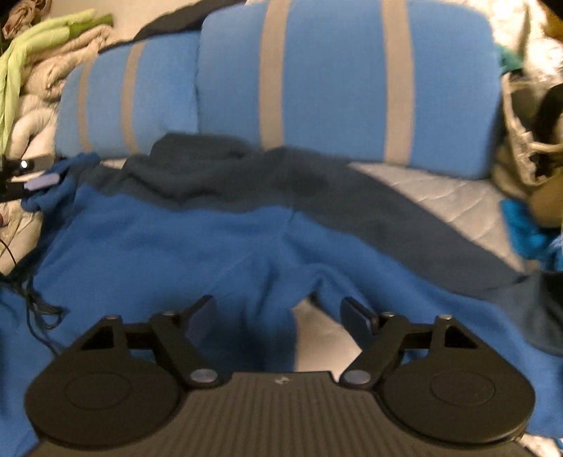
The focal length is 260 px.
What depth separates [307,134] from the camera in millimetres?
418

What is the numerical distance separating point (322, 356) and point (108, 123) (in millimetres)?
687

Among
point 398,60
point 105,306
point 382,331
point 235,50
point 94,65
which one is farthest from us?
point 94,65

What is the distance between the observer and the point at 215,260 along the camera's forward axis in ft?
0.887

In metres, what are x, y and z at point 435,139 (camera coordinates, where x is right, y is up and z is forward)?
(0.246, 0.161, 0.346)

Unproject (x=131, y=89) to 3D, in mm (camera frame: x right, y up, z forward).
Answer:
(-347, 349, 466)

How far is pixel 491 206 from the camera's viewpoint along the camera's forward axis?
30.5cm

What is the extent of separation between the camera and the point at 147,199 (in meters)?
0.379

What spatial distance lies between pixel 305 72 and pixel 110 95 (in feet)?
1.590

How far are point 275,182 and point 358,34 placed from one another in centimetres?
28.3

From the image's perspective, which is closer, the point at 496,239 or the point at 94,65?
the point at 496,239

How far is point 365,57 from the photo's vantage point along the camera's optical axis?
0.324m

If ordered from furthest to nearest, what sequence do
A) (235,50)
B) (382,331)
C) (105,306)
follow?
1. (235,50)
2. (105,306)
3. (382,331)

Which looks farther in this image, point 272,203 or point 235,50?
point 235,50

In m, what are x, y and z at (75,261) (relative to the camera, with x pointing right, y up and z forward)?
(-0.292, -0.030, 0.289)

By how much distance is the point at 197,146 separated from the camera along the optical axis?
425 millimetres

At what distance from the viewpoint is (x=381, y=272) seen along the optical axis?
22.0 cm

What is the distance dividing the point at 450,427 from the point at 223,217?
0.311 metres

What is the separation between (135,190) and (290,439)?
1.485 feet

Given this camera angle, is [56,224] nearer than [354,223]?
No

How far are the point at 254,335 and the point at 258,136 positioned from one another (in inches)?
14.45

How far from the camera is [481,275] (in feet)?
0.642

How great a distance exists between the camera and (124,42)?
0.452 meters
